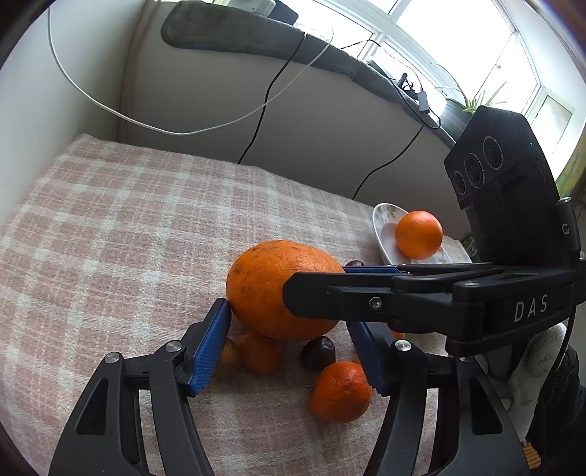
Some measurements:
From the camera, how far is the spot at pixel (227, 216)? 19.3 cm
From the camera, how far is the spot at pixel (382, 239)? 25.8 cm
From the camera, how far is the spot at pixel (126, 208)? 14.7 cm
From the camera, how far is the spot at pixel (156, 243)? 14.5 cm
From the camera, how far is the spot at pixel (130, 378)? 5.6 cm
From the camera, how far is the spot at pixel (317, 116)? 33.2 cm
